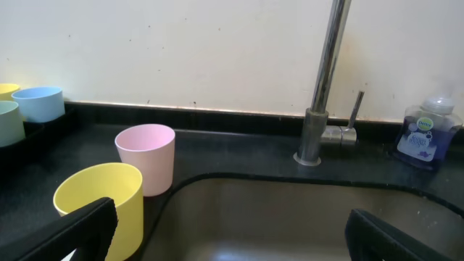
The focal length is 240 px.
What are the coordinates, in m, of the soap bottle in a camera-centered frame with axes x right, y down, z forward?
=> [0.334, -0.009, 0.393]
